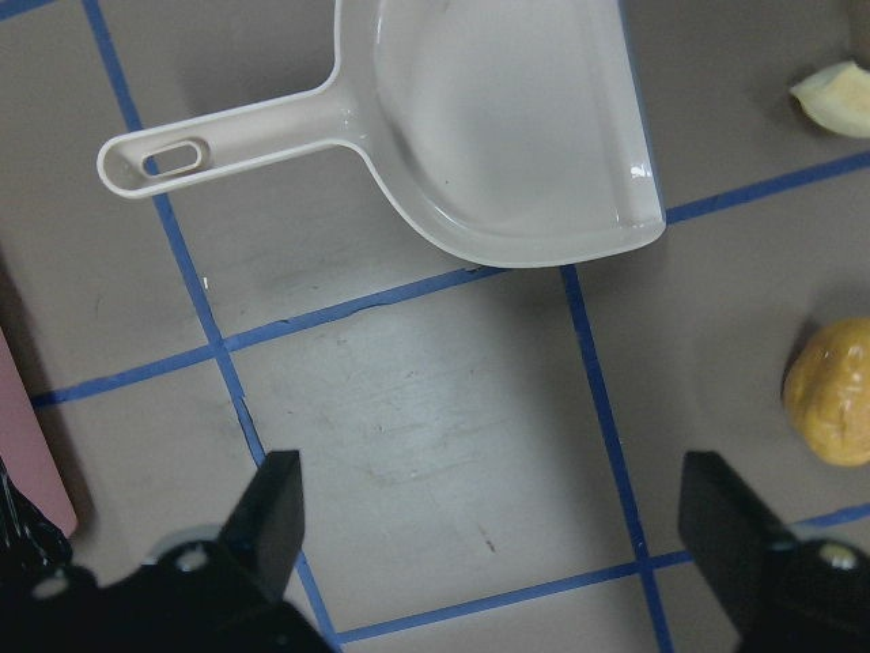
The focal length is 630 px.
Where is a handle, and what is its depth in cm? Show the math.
Pixel: (170, 143)
Opposite edges: (100, 175), (351, 107)
Size in pixels = √((351 - 100)² + (175 - 107)²) = 260 px
Real size ≈ 14.0 cm
Depth = focal length × real size / size in pixels = 630 × 14.0 / 260 = 33.9 cm
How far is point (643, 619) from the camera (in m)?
0.44
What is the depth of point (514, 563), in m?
0.44
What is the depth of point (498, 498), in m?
0.43
